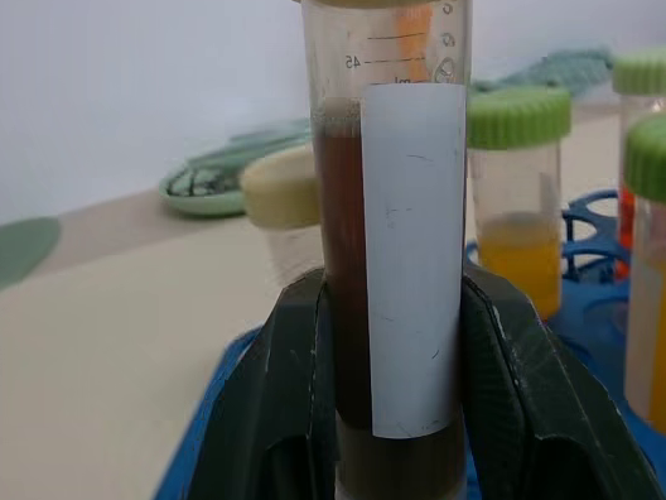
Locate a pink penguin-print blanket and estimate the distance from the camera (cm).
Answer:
I can't see the pink penguin-print blanket here.
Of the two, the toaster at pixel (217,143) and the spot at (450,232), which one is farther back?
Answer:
The camera can't see the toaster from here.
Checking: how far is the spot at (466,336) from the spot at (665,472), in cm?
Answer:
7.1 centimeters
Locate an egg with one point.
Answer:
I don't see the egg anywhere in the frame.
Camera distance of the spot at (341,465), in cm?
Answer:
9.3 centimeters
